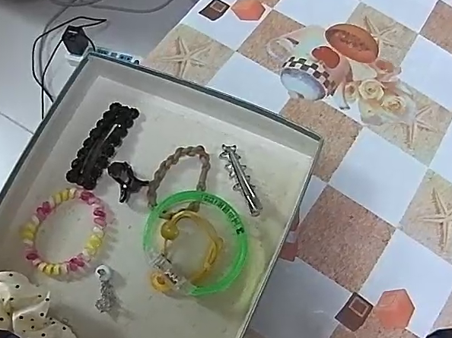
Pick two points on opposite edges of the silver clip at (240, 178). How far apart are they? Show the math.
Actual span ≈ 6.3 cm
Endpoints: (224, 144), (257, 215)
Apparent span = √((257 - 224)² + (215 - 144)²) = 78 px
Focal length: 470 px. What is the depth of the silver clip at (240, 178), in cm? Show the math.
Depth = focal length × actual span / apparent span = 470 × 6.3 / 78 = 38.0 cm
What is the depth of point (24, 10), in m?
1.145
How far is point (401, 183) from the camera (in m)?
0.368
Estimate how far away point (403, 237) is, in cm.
35.4
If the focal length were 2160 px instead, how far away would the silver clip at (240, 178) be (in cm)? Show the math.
Depth = focal length × actual span / apparent span = 2160 × 6.3 / 78 = 174.5 cm
